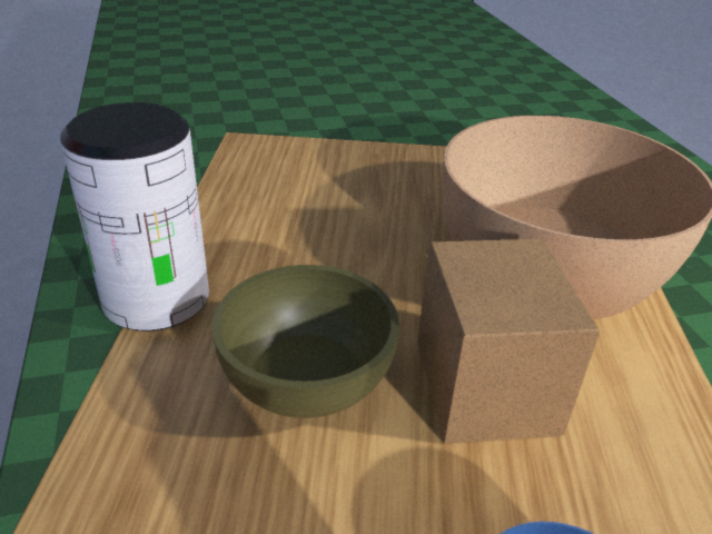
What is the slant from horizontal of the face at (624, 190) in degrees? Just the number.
73
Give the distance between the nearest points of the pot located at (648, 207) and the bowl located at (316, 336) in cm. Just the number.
7.7
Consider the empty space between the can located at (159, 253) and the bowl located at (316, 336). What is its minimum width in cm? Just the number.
3.8
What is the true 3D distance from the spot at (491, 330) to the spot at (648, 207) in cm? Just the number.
25.2
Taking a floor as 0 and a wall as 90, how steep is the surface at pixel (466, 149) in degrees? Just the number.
85
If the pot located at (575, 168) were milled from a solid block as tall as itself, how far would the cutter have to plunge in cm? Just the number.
6.9
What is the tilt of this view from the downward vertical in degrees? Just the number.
54
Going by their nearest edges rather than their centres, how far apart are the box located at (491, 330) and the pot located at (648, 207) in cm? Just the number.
0.9
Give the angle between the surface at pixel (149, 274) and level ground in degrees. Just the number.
90
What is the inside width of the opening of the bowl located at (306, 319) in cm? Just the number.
8.9
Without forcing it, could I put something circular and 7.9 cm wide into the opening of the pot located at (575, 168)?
yes
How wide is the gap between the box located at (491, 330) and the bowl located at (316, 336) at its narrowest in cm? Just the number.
1.9
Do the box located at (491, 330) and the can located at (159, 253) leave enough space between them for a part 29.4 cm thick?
no
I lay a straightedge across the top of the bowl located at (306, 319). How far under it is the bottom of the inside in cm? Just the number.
3.8
